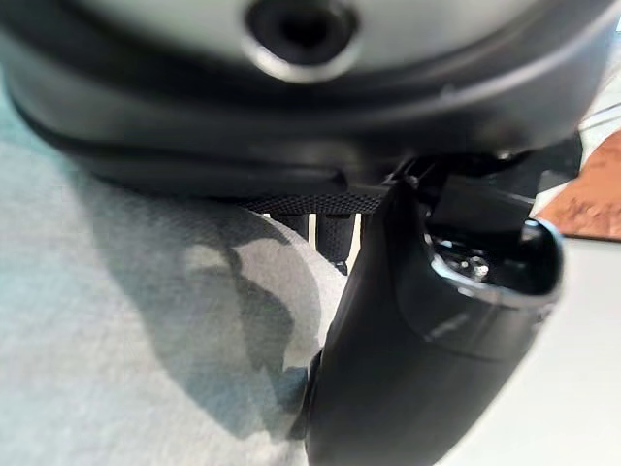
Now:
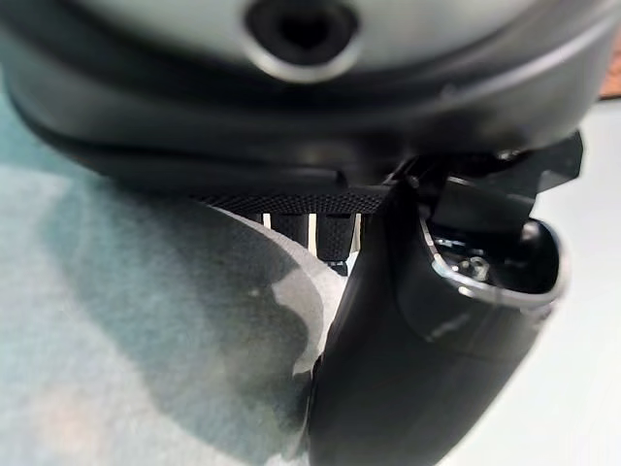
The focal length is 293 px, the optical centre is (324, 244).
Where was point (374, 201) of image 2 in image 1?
on the gripper
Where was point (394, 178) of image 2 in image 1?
on the gripper
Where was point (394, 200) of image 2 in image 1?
on the gripper
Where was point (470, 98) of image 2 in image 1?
on the gripper
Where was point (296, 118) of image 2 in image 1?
on the gripper
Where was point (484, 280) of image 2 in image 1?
on the gripper
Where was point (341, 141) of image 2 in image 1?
on the gripper
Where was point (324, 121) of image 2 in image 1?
on the gripper
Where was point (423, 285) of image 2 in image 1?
on the gripper
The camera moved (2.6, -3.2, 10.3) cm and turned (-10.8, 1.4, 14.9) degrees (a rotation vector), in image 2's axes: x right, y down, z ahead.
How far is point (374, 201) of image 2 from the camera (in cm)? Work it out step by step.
Match in image 1: it moves with the camera, so can't triangulate
Depth ≈ 9.6 cm
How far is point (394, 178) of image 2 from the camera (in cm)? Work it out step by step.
Match in image 1: it moves with the camera, so can't triangulate
Depth ≈ 7.3 cm
